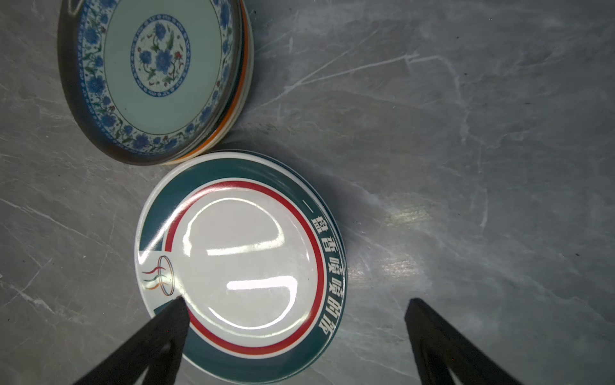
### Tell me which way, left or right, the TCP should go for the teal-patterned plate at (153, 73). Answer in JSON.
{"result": "left"}

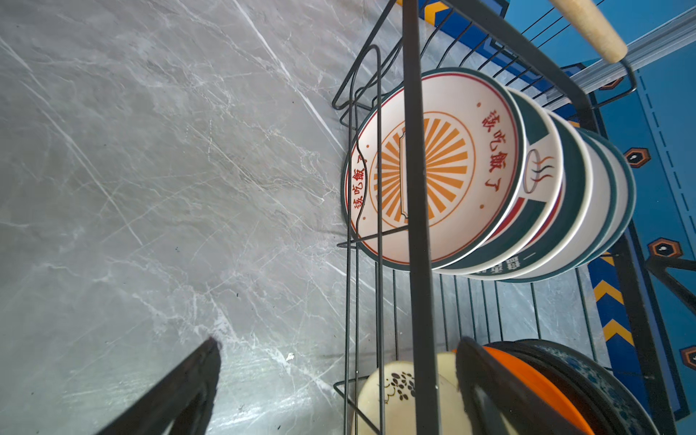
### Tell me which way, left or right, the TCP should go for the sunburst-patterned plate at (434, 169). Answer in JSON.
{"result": "right"}

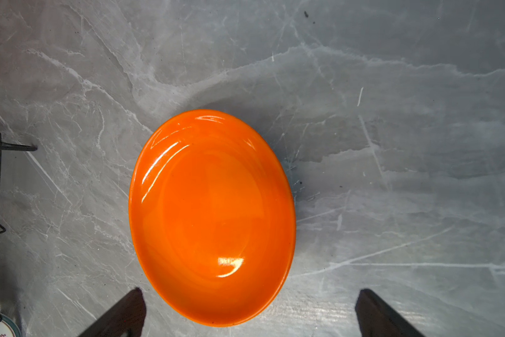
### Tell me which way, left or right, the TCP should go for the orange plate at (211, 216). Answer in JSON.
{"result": "left"}

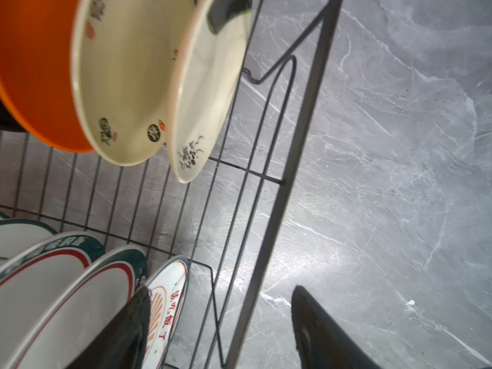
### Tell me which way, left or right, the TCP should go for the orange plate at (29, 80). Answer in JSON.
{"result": "left"}

